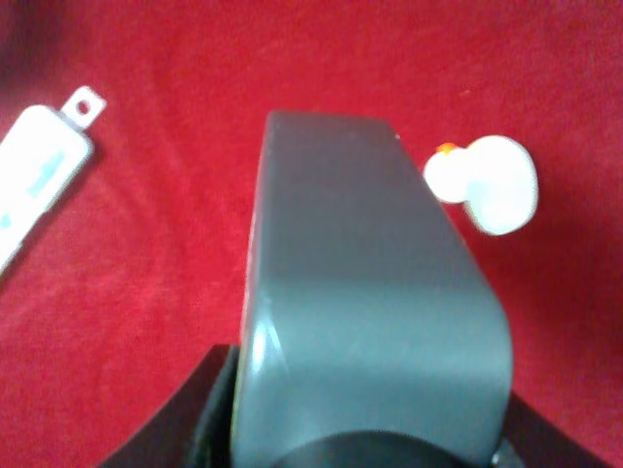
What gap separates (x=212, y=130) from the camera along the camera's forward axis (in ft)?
1.045

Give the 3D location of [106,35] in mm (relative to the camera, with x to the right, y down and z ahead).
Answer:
(-108, -104, 313)

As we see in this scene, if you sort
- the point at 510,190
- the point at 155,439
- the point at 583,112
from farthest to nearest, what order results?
the point at 583,112
the point at 510,190
the point at 155,439

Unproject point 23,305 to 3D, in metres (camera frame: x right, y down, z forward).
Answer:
(-0.169, 0.041, 0.350)

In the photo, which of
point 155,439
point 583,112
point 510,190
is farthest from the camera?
point 583,112

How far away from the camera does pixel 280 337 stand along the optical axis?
7.6 centimetres

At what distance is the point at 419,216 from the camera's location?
103mm

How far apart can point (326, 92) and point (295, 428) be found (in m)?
0.252

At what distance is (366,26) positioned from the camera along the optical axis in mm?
301

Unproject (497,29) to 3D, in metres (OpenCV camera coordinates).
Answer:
(0.091, -0.102, 0.297)

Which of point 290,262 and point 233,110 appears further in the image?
point 233,110

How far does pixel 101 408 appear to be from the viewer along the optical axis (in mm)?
361

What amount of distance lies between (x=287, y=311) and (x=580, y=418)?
1.039ft

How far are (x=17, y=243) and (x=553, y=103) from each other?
296 millimetres

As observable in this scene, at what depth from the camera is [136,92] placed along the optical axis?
0.318m

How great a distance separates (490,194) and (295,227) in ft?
0.678

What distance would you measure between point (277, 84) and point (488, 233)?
13.7cm

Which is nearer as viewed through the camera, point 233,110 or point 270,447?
point 270,447

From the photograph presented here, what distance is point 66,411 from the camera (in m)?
0.363

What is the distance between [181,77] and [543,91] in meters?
0.186

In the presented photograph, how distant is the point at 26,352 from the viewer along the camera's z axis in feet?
1.169

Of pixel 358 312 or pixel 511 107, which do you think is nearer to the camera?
pixel 358 312

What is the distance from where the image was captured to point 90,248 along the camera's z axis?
0.338 metres
